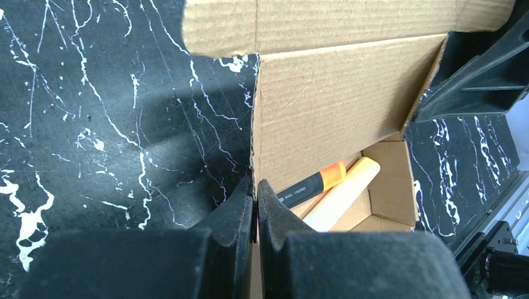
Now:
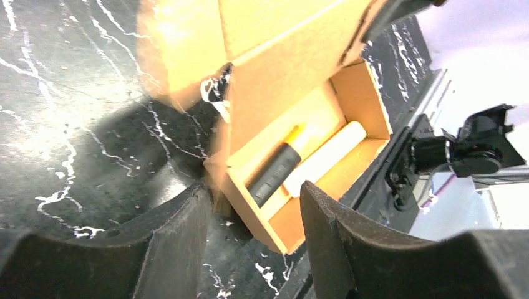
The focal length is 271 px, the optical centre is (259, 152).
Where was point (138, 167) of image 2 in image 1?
hidden
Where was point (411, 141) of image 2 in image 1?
[485, 251]
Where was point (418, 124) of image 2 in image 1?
[497, 233]
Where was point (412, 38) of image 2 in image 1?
[496, 136]
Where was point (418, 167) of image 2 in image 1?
[492, 285]
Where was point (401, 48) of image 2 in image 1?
[483, 145]
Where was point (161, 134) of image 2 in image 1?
hidden
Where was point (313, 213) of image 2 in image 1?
on the gripper
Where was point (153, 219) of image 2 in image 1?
on the gripper
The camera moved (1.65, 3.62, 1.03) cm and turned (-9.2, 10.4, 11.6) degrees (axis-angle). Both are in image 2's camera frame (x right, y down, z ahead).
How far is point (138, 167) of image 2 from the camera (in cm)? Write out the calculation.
Same point in image 1: hidden, so can't triangulate
Depth ≈ 20.6 cm
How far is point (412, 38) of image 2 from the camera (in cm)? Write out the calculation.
Same point in image 1: (496, 136)
Lens distortion: small
Without the rotation = (496, 136) rotated by (9.2, -10.4, -11.6) degrees = (416, 58)
Shift in y = 58 - 38 = 20 px
Pixels from centre = 58 - 152 = -94 px
Depth = (focal length · move down - pixels from centre · move ahead) / shift = (271 · 3.62 - (-94) · 1.03) / 20 = (981.02 - (-96.82)) / 20 = 1077.84 / 20 = 53.9 cm
